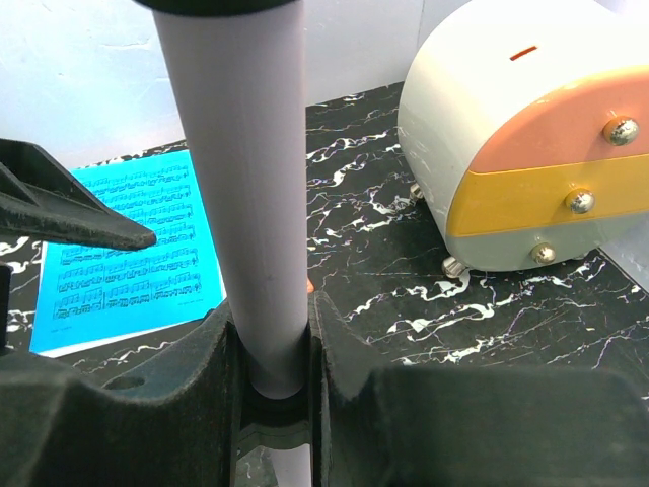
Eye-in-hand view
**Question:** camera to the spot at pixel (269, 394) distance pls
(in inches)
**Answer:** 4.7 inches

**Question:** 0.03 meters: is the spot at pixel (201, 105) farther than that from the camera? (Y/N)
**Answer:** Y

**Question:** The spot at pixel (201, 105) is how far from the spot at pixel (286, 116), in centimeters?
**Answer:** 1.3 centimeters

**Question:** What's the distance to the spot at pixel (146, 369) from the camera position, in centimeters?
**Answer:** 7.8 centimeters

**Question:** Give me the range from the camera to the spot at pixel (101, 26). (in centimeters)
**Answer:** 53.8 centimeters

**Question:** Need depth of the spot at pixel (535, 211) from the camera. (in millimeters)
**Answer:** 418 millimeters

